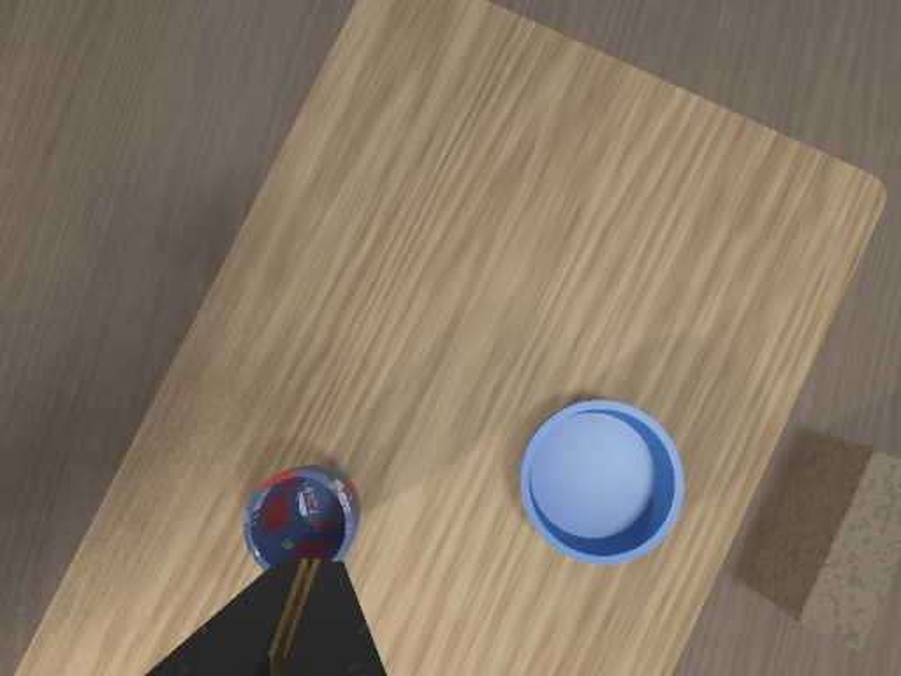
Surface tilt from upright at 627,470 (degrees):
90 deg
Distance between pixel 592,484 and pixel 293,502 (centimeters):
15.9 cm
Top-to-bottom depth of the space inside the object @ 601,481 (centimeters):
2.4 cm
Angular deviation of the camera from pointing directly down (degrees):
4 deg
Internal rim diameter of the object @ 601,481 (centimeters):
7.3 cm
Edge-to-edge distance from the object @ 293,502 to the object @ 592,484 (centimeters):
8.0 cm
